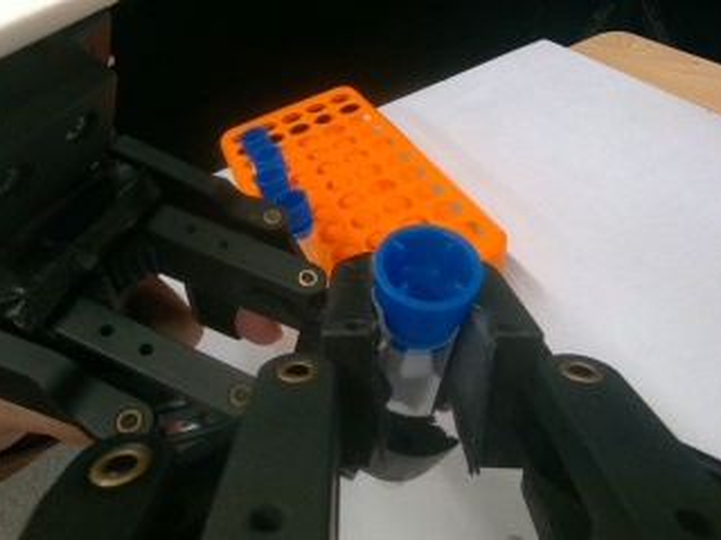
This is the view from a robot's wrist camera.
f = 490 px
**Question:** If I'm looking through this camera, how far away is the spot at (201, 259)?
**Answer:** around 13.4 cm

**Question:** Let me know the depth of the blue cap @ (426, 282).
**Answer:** around 9.5 cm

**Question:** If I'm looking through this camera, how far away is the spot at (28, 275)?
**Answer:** around 11.5 cm

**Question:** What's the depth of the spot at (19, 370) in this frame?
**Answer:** around 10.4 cm

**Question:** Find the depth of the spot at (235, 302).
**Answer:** around 14.3 cm

